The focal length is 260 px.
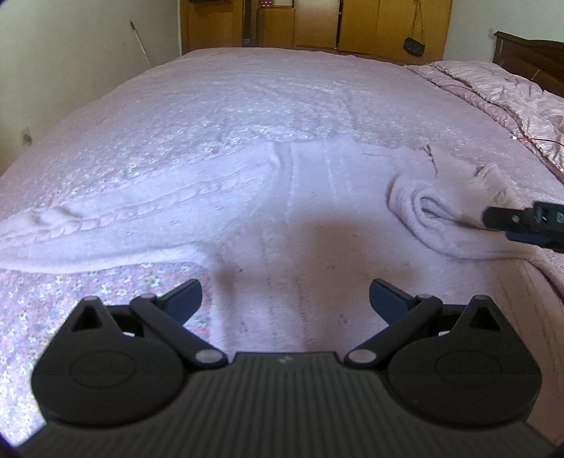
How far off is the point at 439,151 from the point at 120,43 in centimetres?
248.4

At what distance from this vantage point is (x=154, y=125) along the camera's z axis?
40.6 centimetres

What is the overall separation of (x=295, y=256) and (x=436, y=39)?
10.686 ft

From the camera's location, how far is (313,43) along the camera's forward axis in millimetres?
2210

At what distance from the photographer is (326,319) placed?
18.4 centimetres

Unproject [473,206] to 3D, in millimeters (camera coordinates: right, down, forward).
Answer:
(243, -16, 276)

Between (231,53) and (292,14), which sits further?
(292,14)

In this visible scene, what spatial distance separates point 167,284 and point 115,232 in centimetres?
9.5

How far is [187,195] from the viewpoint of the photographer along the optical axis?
274 mm

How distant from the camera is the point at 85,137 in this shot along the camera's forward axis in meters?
0.384

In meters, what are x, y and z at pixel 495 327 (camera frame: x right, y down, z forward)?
(0.071, 0.037, 0.061)

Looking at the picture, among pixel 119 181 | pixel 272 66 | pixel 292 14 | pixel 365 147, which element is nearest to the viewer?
pixel 119 181

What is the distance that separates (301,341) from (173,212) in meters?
0.180

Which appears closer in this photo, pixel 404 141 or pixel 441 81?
pixel 404 141

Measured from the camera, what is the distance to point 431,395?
41 mm

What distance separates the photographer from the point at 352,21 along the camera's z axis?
2.007 meters

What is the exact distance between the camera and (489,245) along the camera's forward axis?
9.42 inches

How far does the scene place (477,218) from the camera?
25.8 centimetres

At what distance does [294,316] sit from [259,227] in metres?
0.093

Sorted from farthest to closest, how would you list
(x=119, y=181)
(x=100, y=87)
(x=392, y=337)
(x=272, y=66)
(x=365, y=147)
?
1. (x=100, y=87)
2. (x=272, y=66)
3. (x=365, y=147)
4. (x=119, y=181)
5. (x=392, y=337)

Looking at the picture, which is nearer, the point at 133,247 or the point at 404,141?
the point at 133,247

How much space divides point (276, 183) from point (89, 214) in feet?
0.753

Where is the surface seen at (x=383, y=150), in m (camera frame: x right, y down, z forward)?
(0.150, -0.105, 0.374)
